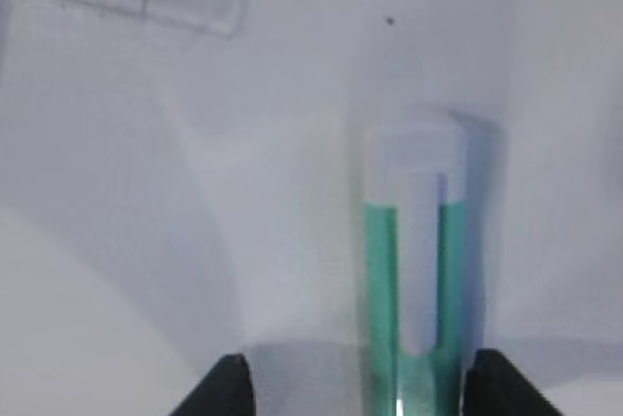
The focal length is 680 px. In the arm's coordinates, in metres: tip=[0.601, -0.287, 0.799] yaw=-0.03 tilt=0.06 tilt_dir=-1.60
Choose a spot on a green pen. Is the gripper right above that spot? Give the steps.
Green pen: pixel (415, 341)
Going straight down, the gripper lands at: (354, 361)
Offset right in the picture ≈ 0.010 m
Offset up in the picture ≈ 0.012 m
Picture right, in the arm's axes = (cos(yaw), sin(yaw)) = (cos(-0.03), sin(-0.03)) = (1.000, -0.030)
Picture up, in the arm's axes = (-sin(yaw), cos(yaw)) = (0.030, 1.000)
Move = offset right * picture right + offset up * picture up = 0.010 * (1.000, -0.030) + 0.012 * (0.030, 1.000) = (0.010, 0.012) m
New position = tip + move = (0.601, -0.287) + (0.010, 0.012) = (0.611, -0.275) m
Distance to move = sqrt(0.010^2 + 0.012^2) = 0.016 m
Lined up (within 0.02 m)? 0.016 < 0.02, so yes
